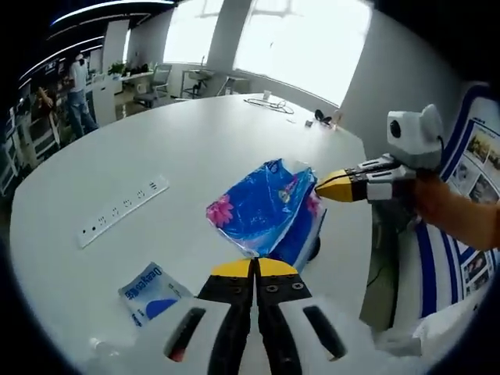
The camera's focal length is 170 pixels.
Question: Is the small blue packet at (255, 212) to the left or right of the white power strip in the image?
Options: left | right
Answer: right

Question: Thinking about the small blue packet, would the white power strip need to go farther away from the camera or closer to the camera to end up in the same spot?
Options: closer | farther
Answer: closer

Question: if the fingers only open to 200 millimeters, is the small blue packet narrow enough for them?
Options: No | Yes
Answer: Yes

